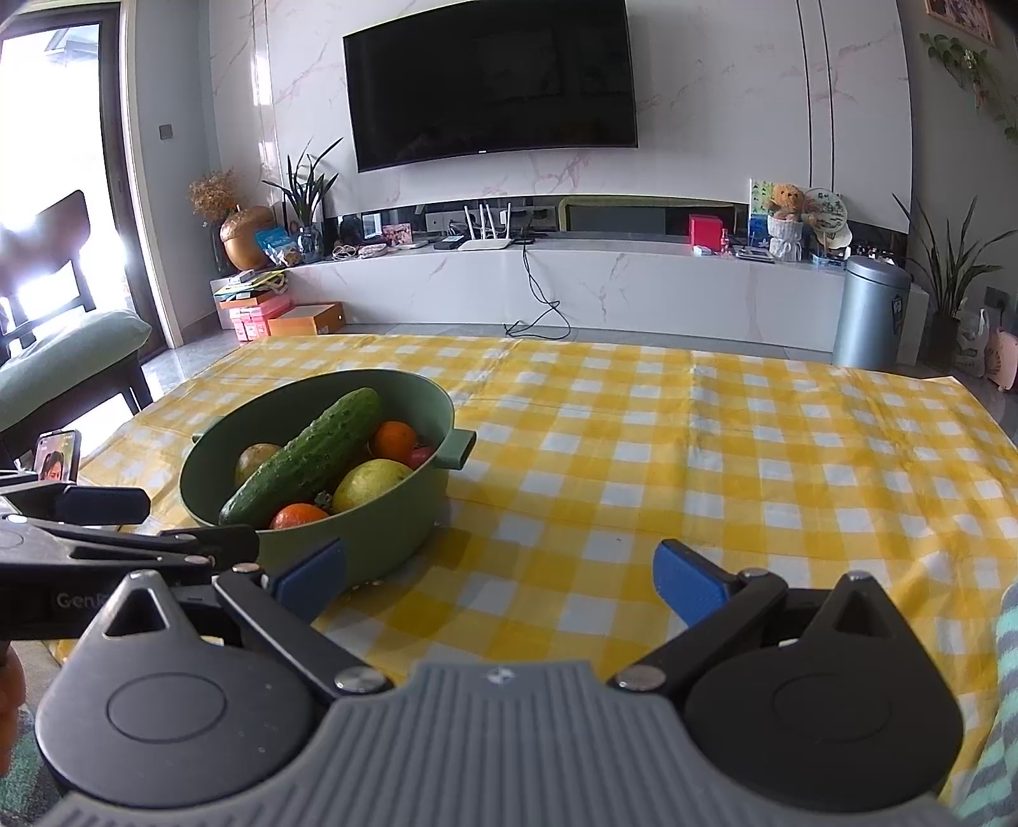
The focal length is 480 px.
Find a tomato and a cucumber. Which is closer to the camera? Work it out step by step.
Tomato: pixel (394, 440), depth ≈ 34.0 cm
Cucumber: pixel (319, 451), depth ≈ 29.3 cm
Depths: 29.3 < 34.0
Answer: cucumber
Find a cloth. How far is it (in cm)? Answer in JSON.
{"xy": [803, 472], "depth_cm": 33.6}
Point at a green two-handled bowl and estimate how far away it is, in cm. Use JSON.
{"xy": [380, 532], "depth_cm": 24.7}
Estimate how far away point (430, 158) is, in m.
1.731
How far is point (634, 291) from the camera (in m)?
1.614
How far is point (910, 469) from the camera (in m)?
0.312
